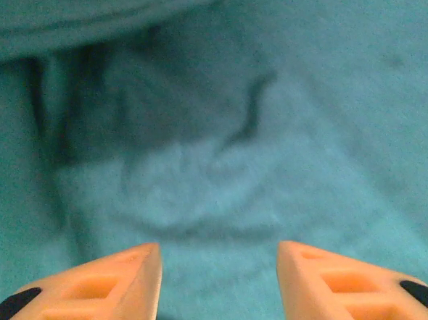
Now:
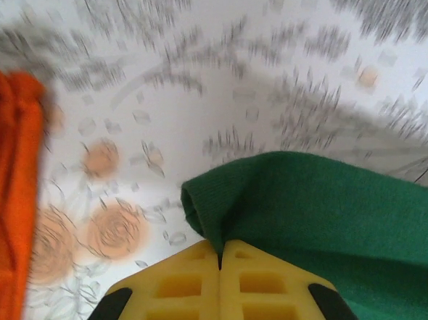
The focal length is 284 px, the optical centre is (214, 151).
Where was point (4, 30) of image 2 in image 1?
out of view
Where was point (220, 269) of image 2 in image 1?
on the gripper
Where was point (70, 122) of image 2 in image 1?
out of view
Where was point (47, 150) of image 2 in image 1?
out of view
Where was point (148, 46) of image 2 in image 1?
out of view
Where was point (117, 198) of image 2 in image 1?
out of view
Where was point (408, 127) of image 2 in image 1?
out of view
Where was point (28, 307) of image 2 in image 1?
out of view
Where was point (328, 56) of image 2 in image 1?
out of view
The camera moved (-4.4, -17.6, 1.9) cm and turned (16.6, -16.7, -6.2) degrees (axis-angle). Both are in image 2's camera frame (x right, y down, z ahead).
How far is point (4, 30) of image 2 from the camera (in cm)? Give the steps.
In image 1: out of view, so can't triangulate
Estimated depth ≈ 16.9 cm
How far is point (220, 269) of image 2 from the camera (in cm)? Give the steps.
In image 1: it moves with the camera, so can't triangulate
Estimated depth ≈ 7.1 cm
